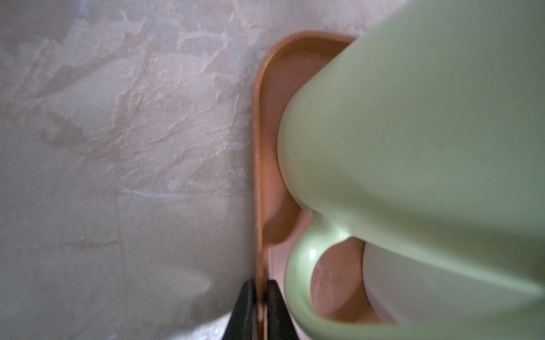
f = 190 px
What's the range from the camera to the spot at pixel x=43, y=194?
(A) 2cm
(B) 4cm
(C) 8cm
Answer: C
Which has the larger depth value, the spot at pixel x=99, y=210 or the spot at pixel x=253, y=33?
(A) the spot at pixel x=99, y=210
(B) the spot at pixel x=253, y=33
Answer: B
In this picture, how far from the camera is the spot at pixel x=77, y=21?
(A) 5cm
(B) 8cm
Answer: B
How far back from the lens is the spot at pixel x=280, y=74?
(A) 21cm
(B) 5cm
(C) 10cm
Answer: C
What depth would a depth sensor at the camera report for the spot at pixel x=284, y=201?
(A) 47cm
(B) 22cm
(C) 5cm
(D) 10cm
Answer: D
